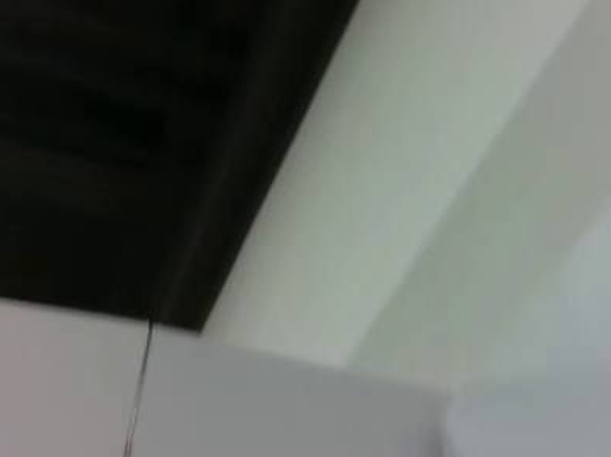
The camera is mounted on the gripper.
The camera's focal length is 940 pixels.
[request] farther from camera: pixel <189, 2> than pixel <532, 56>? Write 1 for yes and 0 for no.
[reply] 1
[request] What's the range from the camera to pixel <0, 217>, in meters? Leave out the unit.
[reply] 2.91
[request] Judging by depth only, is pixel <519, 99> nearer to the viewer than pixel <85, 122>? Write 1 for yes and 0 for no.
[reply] 1
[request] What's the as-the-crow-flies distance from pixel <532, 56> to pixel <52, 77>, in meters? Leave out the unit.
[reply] 1.71
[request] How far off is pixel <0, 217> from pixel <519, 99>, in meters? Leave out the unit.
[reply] 2.13
